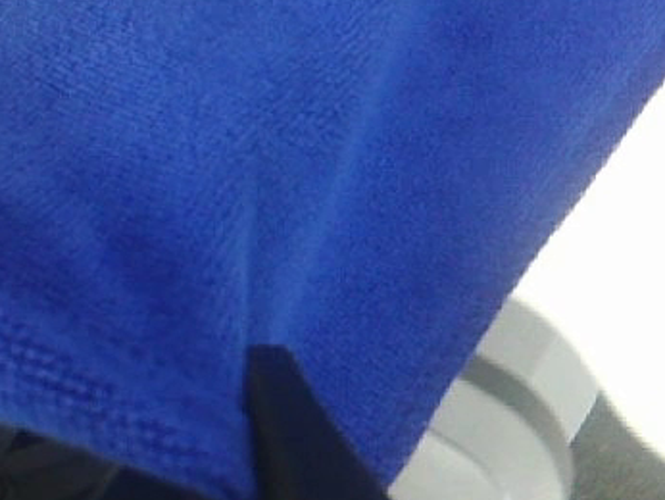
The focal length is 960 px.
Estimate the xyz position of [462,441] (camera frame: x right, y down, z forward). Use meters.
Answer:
(0.067, 0.100, 0.529)

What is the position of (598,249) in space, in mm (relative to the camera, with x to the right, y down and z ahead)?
(81, -1, 307)

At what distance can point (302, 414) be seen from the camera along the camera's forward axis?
0.100 m

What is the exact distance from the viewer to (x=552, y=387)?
21.11 inches

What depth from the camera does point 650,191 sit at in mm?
296

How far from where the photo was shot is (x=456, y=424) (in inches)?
20.80

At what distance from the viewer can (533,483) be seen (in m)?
0.531

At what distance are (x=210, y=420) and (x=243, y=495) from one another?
0.011 metres

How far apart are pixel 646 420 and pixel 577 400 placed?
0.229 metres

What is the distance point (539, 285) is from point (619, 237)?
2.9 cm

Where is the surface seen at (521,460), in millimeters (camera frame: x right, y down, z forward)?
(97, 109, 530)

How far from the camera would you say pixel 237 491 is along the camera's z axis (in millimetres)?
90

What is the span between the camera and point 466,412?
52.8 cm

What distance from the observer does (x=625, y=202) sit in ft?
0.983

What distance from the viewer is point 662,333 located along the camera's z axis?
30.8cm
